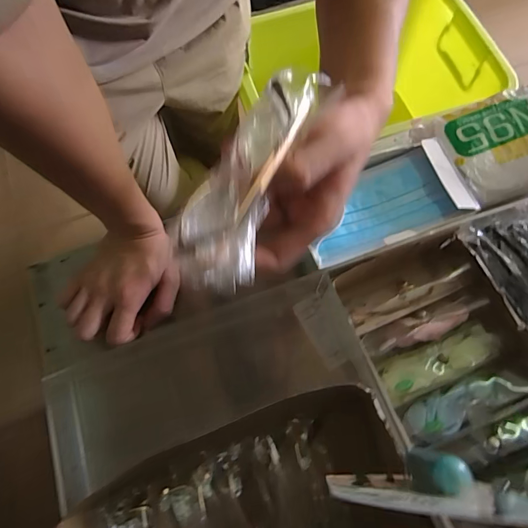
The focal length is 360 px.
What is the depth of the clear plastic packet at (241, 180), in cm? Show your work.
Opposite edges: (287, 68), (200, 289)
Actual size: about 13.9 cm
Size in the image = sqrt((287 - 200)^2 + (289 - 68)^2) = 238 px
Depth = focal length * actual size / size in the image = 360 * 13.9 / 238 = 21.0 cm
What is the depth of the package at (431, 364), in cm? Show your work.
Opposite edges: (385, 386), (494, 334)
Actual size: about 12.4 cm
Size in the image = sqrt((494 - 385)^2 + (386 - 334)^2) = 121 px
Depth = focal length * actual size / size in the image = 360 * 12.4 / 121 = 36.9 cm
